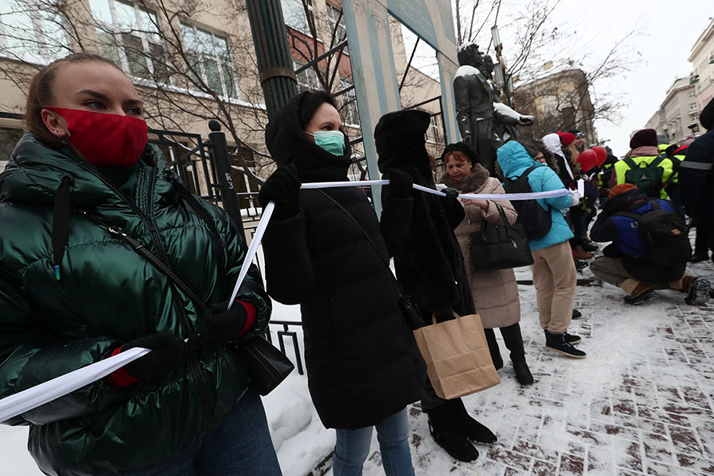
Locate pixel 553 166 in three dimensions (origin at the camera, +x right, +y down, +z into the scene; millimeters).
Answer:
(2535, -917, 4363)

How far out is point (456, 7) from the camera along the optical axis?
1039 cm

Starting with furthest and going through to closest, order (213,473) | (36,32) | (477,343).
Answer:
(36,32)
(477,343)
(213,473)

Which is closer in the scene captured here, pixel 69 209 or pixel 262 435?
pixel 69 209

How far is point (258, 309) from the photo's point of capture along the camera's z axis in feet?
4.16

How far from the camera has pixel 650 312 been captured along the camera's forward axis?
407 cm

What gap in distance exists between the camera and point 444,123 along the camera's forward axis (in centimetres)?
545

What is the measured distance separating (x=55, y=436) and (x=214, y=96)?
21.7ft

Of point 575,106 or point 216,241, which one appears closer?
point 216,241

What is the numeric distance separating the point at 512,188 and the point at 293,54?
8.89 metres

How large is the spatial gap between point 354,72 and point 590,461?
137 inches

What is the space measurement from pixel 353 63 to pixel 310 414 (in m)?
3.06

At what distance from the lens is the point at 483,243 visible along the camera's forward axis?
2762 millimetres

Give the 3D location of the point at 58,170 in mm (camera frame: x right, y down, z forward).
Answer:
(-838, -188, 948)

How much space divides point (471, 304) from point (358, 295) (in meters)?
1.12

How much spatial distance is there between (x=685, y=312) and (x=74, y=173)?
5567 millimetres

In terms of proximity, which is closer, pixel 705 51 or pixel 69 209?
pixel 69 209

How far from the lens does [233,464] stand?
122 centimetres

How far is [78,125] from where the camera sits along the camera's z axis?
40.9 inches

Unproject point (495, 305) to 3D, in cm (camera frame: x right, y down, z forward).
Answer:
(119, 58, 290)

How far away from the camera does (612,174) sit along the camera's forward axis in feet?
25.1

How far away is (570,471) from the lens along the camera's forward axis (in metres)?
2.09

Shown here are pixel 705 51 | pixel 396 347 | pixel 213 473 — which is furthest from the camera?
pixel 705 51
